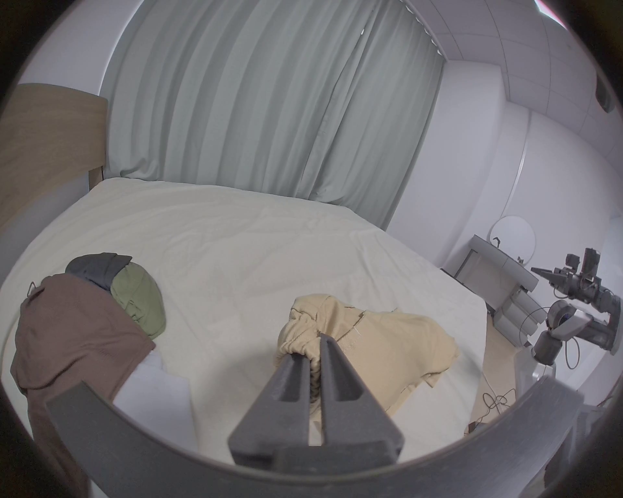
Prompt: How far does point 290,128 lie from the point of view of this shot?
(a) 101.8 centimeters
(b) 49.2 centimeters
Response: a

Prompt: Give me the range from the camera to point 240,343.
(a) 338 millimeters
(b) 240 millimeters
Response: b

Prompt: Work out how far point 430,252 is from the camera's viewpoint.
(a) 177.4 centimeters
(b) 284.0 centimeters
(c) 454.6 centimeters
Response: a

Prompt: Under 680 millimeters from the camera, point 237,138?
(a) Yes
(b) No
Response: b

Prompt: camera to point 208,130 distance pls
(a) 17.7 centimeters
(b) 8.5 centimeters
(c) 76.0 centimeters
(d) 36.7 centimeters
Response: c

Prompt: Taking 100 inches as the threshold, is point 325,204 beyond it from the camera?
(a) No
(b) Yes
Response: a

